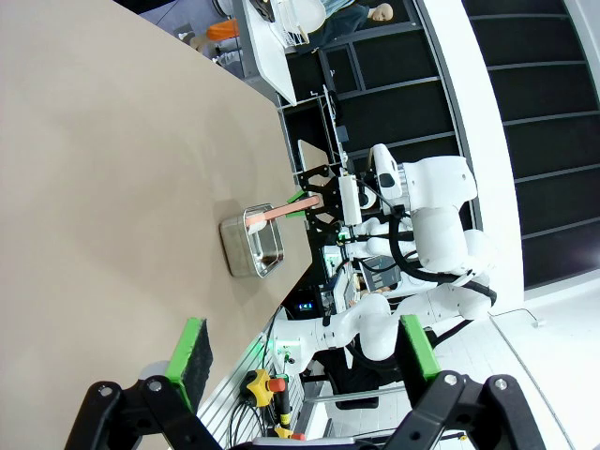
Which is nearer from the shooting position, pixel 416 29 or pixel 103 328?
pixel 103 328

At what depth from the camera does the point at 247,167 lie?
2.568 feet

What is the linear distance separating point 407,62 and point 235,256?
12.948 ft

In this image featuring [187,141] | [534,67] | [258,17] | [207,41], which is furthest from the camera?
[534,67]

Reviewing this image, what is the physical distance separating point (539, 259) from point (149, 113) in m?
4.678

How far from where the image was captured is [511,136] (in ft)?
11.312

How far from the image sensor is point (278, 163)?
3.454 feet

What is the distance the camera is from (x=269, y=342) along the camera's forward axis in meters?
1.042

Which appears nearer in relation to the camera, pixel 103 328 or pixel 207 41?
pixel 103 328

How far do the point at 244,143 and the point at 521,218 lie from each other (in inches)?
159.60

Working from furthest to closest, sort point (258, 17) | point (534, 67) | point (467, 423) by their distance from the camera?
1. point (534, 67)
2. point (258, 17)
3. point (467, 423)

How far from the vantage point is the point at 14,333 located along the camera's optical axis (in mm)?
192

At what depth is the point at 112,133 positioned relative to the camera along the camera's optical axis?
1.172 ft

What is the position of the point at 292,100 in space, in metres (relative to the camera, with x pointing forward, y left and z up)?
(1.528, 0.034, 0.610)

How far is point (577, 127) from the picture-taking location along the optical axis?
3.188 m

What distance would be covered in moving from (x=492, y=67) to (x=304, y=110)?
2.450 meters

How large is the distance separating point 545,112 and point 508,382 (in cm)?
463.2

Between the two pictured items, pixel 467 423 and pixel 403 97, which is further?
pixel 403 97

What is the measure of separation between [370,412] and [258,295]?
245.8 cm

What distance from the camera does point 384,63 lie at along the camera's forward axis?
3696 millimetres

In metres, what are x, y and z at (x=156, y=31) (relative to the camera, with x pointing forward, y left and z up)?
(0.470, 0.241, 0.335)

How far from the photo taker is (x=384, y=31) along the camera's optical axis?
11.784 ft

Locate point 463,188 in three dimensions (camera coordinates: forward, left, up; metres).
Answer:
(0.538, -0.283, 0.071)
